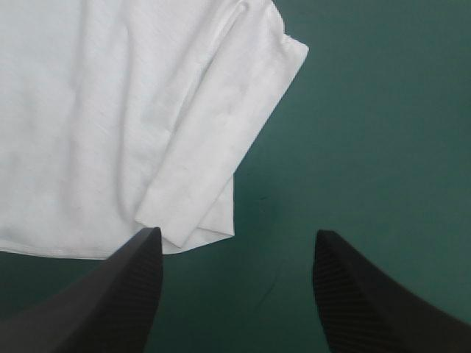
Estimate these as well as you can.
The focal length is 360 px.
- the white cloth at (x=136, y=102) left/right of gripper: left
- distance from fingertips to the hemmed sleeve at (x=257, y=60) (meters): 0.21
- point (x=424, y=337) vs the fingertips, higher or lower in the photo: lower
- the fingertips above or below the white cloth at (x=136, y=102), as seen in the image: below
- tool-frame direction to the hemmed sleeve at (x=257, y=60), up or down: up
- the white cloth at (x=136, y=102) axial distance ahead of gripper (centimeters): 19
